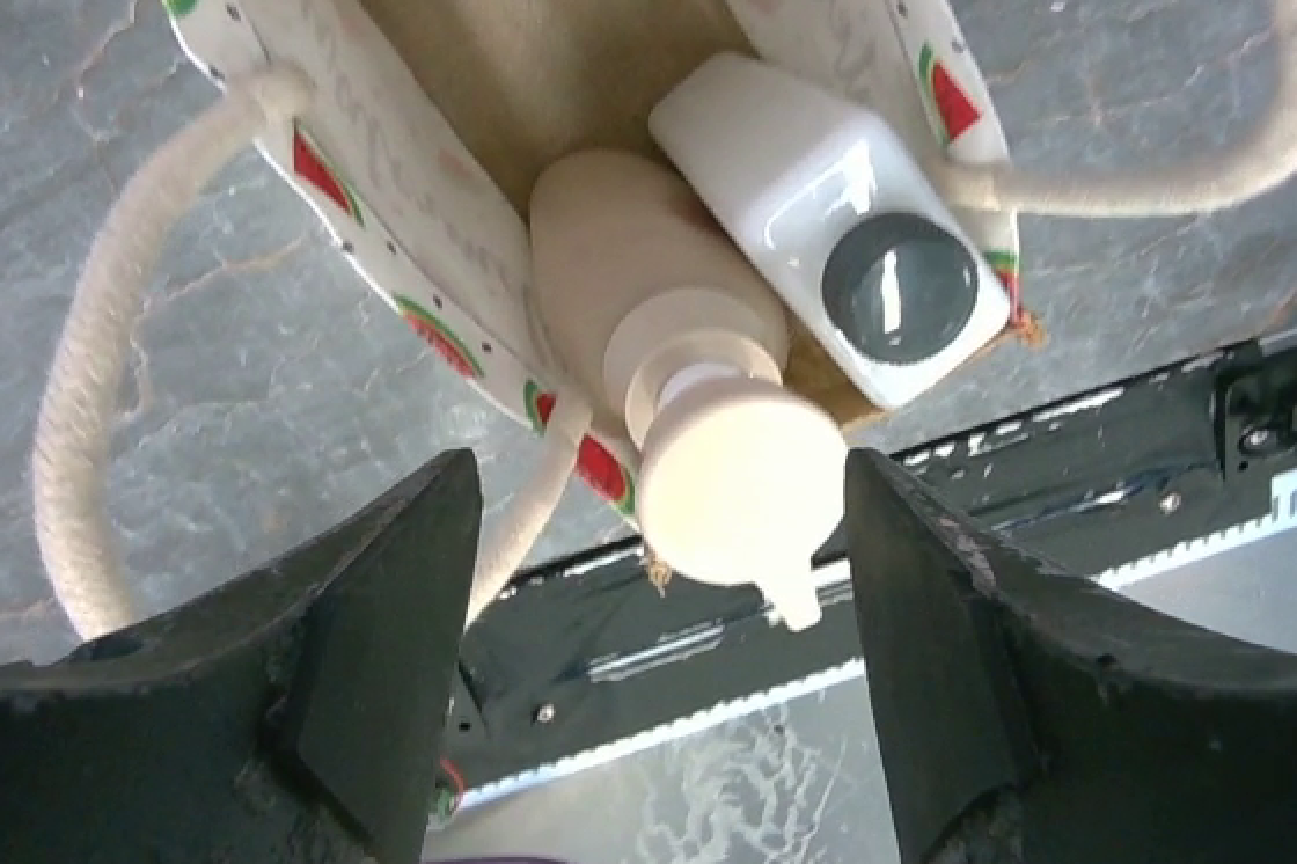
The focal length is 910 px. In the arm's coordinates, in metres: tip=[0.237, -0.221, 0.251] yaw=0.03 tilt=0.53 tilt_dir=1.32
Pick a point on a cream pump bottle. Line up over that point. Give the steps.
Cream pump bottle: pixel (665, 325)
Going straight down, the gripper lands at: (591, 261)
Offset right in the image ≈ 0.015 m
Offset up in the image ≈ -0.007 m
Image right, in the arm's axes = (cos(yaw), sin(yaw)) = (cos(0.03), sin(0.03)) = (1.000, 0.030)
Image up, in the arm's axes = (-sin(yaw), cos(yaw)) = (-0.030, 1.000)
Move = offset right × image right + offset up × image up = 0.015 × (1.000, 0.030) + (-0.007) × (-0.030, 1.000) = (0.015, -0.007) m
Target = tip + move = (0.237, -0.221) + (0.015, -0.007) = (0.252, -0.228) m
Distance to move = √(0.015² + (-0.007)²) = 0.017 m
Lined up before moving (within 0.02 m)? 0.017 < 0.02, so yes
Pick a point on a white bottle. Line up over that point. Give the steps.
White bottle: pixel (804, 174)
Going straight down, the gripper lands at: (591, 261)
Offset right in the image ≈ 0.047 m
Offset up in the image ≈ 0.033 m
Image right, in the arm's axes = (cos(yaw), sin(yaw)) = (cos(0.03), sin(0.03)) = (1.000, 0.030)
Image up, in the arm's axes = (-sin(yaw), cos(yaw)) = (-0.030, 1.000)
Move = offset right × image right + offset up × image up = 0.047 × (1.000, 0.030) + 0.033 × (-0.030, 1.000) = (0.046, 0.034) m
Target = tip + move = (0.237, -0.221) + (0.046, 0.034) = (0.283, -0.187) m
Distance to move = √(0.046² + 0.034²) = 0.057 m
Lined up before moving (within 0.02 m)? 0.057 ≥ 0.02, so no
